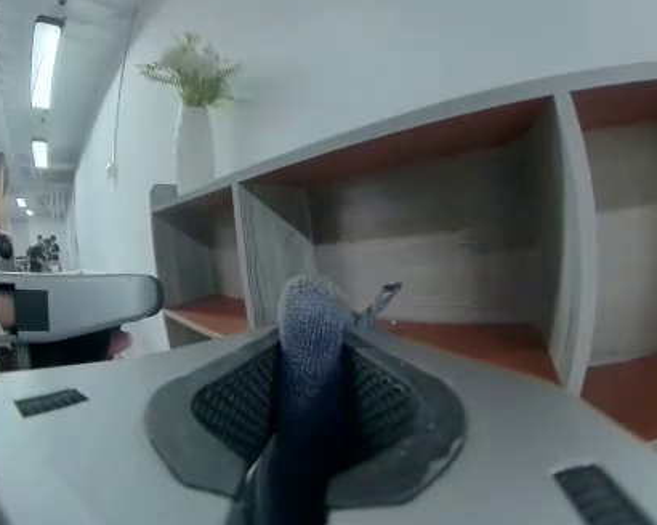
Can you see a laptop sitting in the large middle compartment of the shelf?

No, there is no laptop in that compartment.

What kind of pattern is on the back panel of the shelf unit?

Wood grain

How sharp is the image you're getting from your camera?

Somewhat soft and low-resolution

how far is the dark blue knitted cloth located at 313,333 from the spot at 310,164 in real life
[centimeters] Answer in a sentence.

I get 17.8 centimeters.

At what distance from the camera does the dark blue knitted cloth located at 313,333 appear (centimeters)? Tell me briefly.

9.6 centimeters.

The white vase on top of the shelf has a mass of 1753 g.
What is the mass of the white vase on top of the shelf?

1753 g

